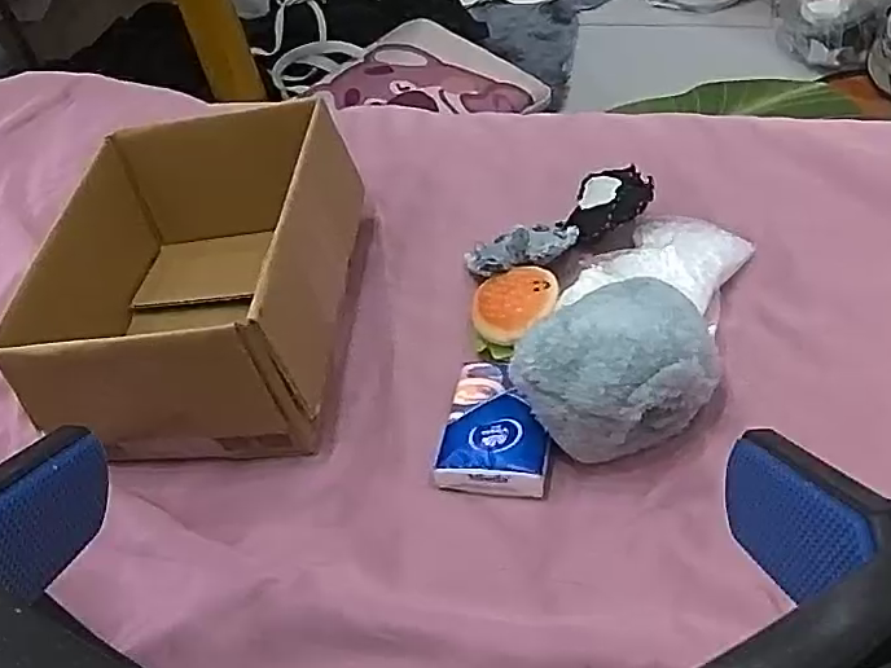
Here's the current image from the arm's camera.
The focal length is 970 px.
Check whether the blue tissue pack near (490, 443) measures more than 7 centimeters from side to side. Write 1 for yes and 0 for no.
0
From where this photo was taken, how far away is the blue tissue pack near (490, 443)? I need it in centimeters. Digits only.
42.3
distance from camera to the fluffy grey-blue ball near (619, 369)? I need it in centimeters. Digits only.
38.3
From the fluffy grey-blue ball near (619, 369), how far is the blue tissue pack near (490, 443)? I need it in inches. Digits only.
3.0
